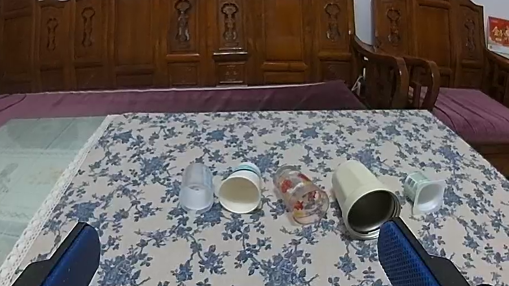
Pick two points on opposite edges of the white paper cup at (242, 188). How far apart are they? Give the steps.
True size ≈ 7.2 cm
Edges: (219, 188), (262, 188)
Size in pixels = 262 - 219 = 43 px
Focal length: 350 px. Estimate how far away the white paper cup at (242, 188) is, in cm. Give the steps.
Distance = focal length × true size / size in pixels = 350 × 7.2 / 43 = 58.6 cm
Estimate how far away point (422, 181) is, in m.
0.550
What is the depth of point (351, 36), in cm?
157.8
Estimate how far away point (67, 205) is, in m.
0.581
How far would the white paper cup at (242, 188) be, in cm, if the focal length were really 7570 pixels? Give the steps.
Distance = focal length × true size / size in pixels = 7570 × 7.2 / 43 = 1267.5 cm
